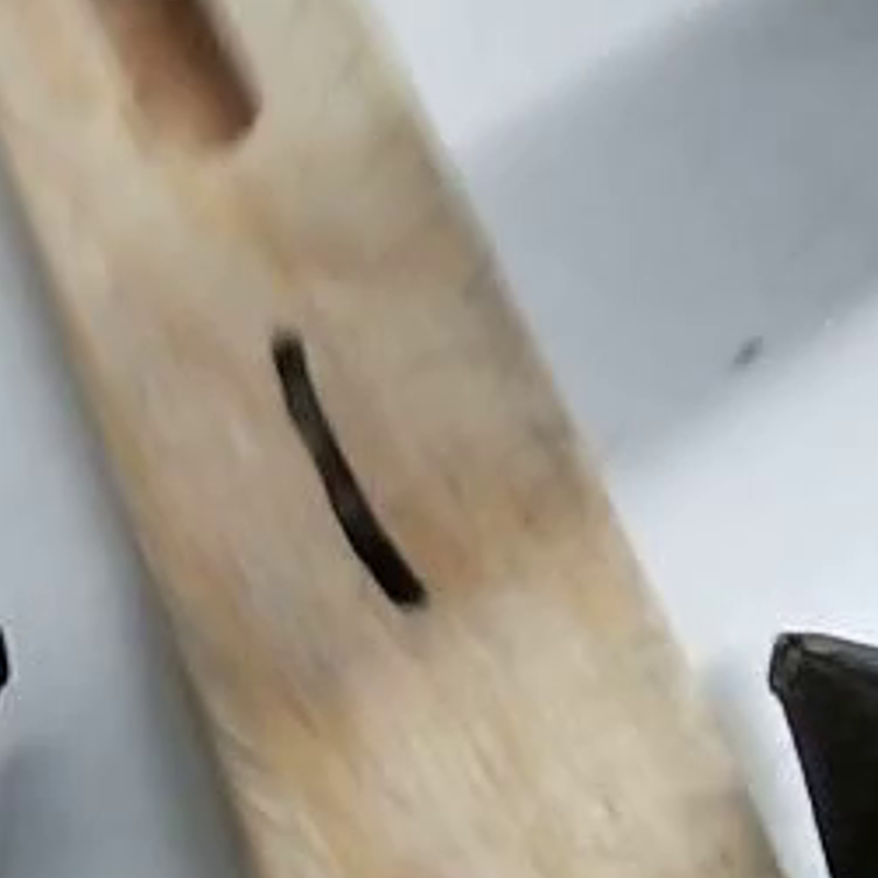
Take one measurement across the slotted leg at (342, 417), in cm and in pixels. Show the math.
Physical span ≈ 3.8 cm
Endpoints: (123, 494), (533, 352)
Span in pixels = sqrt((533 - 123)^2 + (494 - 352)^2) = 434 px
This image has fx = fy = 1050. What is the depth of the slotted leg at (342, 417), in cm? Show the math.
Depth = focal length * physical span / span in pixels = 1050 * 3.8 / 434 = 9.2 cm
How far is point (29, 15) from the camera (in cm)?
10.7
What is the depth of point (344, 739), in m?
0.085
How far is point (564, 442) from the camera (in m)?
0.092
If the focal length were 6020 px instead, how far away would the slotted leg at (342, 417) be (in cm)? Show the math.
Depth = focal length * physical span / span in pixels = 6020 * 3.8 / 434 = 52.7 cm
